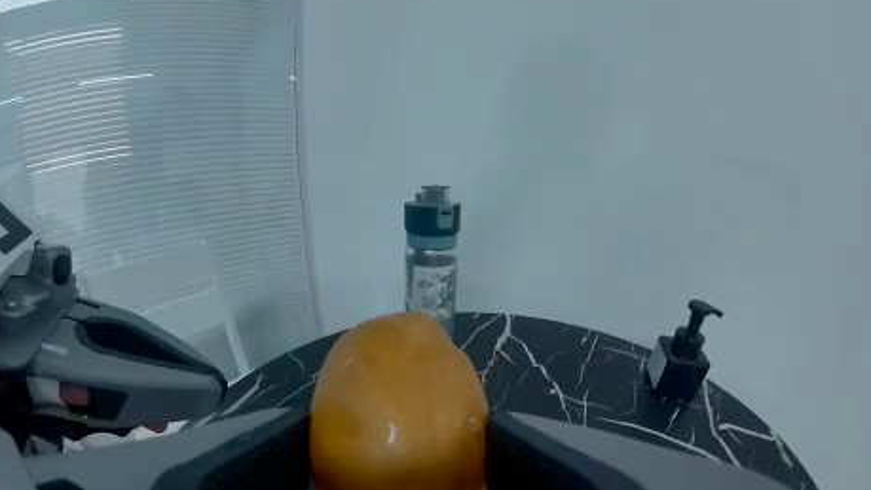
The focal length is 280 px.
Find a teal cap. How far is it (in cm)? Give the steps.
Position in the image: (433, 221)
Opposite edges: (432, 185), (432, 247)
Apparent span = 247 - 185 = 62 px
Actual span: about 7.3 cm
Distance = focal length * actual span / apparent span = 280 * 7.3 / 62 = 33.0 cm
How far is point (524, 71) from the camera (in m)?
0.531
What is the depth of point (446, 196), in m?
0.327
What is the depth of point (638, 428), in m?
0.275
